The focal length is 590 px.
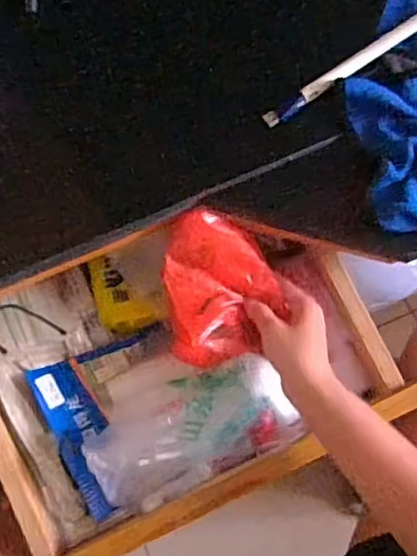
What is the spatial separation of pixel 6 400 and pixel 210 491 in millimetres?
214

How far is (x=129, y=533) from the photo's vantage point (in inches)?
19.97

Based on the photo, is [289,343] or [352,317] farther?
[352,317]

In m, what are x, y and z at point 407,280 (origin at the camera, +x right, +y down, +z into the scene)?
(0.272, 0.004, 0.787)

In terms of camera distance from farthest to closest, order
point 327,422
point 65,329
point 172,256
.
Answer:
1. point 65,329
2. point 172,256
3. point 327,422

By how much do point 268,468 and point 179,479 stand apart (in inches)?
3.74

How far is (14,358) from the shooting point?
57.5 centimetres

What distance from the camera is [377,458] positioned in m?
0.462

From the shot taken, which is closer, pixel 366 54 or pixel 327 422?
pixel 327 422

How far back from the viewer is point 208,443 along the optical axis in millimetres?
552

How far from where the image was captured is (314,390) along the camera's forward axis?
488 mm

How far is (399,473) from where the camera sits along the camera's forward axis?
0.453 metres

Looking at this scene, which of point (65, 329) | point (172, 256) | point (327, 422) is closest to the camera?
point (327, 422)

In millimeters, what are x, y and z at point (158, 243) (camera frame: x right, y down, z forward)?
(-50, -34, 605)

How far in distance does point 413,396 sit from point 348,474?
0.116 m

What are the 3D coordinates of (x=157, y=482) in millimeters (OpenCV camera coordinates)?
(-50, 200, 563)

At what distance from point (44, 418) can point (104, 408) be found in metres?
0.058

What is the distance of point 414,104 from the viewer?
530mm

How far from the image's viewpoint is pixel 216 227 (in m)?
0.539

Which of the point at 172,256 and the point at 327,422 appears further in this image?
the point at 172,256

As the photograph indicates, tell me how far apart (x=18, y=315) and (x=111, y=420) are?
0.454 ft

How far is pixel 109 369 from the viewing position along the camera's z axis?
0.607 meters

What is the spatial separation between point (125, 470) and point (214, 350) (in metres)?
0.147
